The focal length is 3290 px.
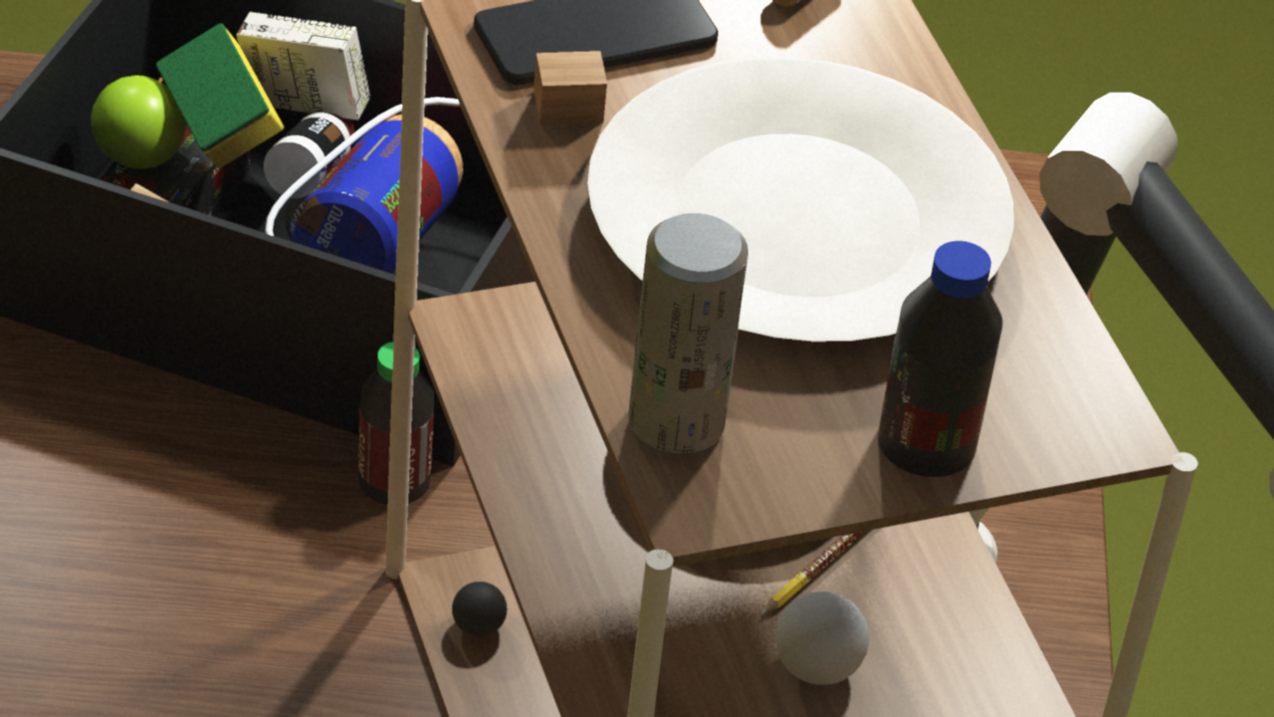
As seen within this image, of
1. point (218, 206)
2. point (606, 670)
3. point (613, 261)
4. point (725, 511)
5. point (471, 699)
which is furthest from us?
point (218, 206)

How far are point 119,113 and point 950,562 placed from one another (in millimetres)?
819

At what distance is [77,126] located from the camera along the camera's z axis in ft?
8.617

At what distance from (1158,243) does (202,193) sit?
34.06 inches

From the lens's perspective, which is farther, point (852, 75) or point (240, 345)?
point (240, 345)

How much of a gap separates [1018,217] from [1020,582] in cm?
57.9

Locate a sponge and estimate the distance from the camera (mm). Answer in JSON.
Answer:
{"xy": [219, 96], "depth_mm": 2542}

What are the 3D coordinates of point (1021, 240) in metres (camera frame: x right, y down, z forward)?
(0.225, -0.069, 1.923)

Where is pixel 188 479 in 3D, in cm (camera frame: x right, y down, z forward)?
(-33.6, 9.1, 246.6)

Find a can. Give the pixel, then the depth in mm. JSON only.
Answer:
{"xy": [687, 332], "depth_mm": 1707}

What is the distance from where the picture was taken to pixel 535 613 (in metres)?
2.036

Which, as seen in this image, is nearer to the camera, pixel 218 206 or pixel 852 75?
pixel 852 75

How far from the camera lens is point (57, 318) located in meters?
2.552

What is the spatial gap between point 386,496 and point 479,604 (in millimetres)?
157

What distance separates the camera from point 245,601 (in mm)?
2383

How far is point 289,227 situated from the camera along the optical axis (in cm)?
256.8

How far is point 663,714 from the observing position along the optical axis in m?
1.986

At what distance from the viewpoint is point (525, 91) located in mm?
1986

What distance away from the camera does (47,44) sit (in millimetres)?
3982
